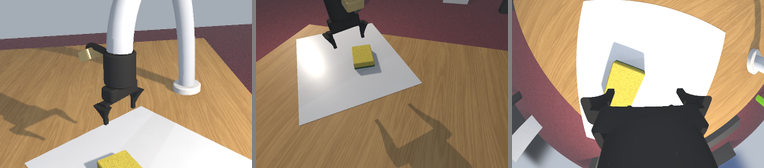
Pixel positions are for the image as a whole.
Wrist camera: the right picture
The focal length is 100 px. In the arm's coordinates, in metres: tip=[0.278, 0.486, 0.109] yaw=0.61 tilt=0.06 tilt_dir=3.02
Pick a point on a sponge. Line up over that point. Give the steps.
Sponge: pixel (624, 83)
Where the gripper would land: (644, 68)
Offset right in the image ≈ -0.045 m
Offset up in the image ≈ -0.027 m
Image right, in the arm's axes = (cos(yaw), sin(yaw)) = (cos(0.61), sin(0.61)) = (0.820, 0.573)
Image up, in the arm's axes = (-sin(yaw), cos(yaw)) = (-0.573, 0.820)
Move = offset right · image right + offset up · image up = -0.045 · (0.820, 0.573) + (-0.027) · (-0.573, 0.820) = (-0.021, -0.048) m
Target = tip + move = (0.278, 0.486) + (-0.021, -0.048) = (0.257, 0.438) m
Distance to move = √((-0.021)² + (-0.048)²) = 0.052 m
Already lined up (within 0.02 m)? 0.052 ≥ 0.02, so no
